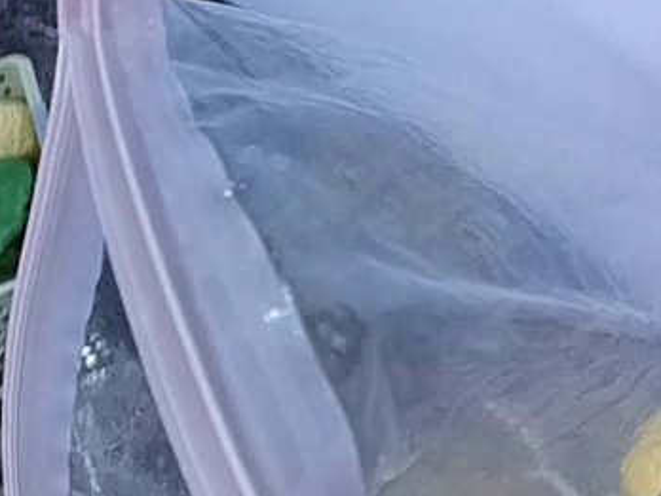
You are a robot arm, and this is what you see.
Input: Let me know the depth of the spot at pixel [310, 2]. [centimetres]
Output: 55 cm
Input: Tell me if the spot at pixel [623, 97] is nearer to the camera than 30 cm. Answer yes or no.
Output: no
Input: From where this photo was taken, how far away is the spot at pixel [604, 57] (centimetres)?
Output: 38 cm
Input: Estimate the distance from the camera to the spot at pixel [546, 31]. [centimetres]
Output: 41 cm
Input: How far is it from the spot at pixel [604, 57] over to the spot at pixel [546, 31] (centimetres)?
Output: 4 cm
